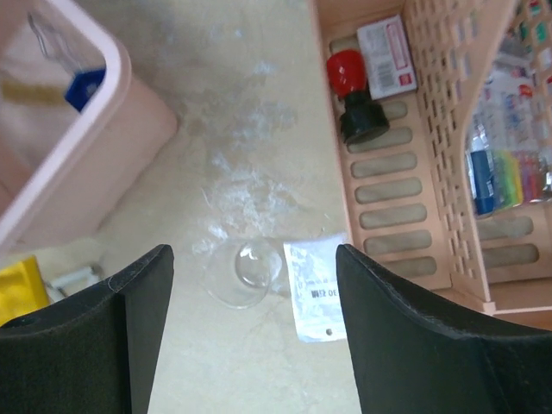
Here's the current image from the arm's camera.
How far is the peach file holder at <521, 262> displaced sideways from the gripper fingers? Answer: My estimate is 222 mm right.
What advance is still needed to bring the fingertips level with the peach file holder at <521, 262>? Answer: Something like 79 mm.
